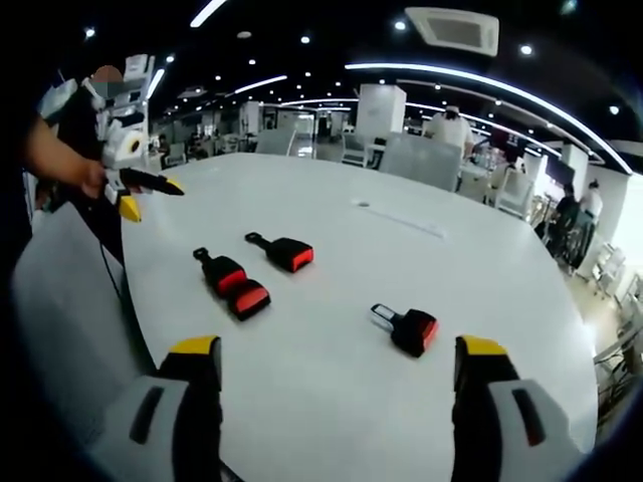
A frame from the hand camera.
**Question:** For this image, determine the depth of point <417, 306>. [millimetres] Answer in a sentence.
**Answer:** The distance from the camera to point <417, 306> is 280 mm.

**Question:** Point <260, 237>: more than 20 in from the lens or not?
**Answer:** No

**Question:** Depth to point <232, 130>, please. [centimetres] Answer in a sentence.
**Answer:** The distance between the lens and point <232, 130> is 544.5 cm.

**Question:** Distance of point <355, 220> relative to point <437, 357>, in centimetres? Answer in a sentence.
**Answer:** Measured point to point, point <437, 357> and point <355, 220> are 37.5 cm apart.

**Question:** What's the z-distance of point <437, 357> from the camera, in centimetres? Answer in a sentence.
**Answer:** The distance between the lens and point <437, 357> is 20.5 cm.

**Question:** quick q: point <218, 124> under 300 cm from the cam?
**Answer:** No

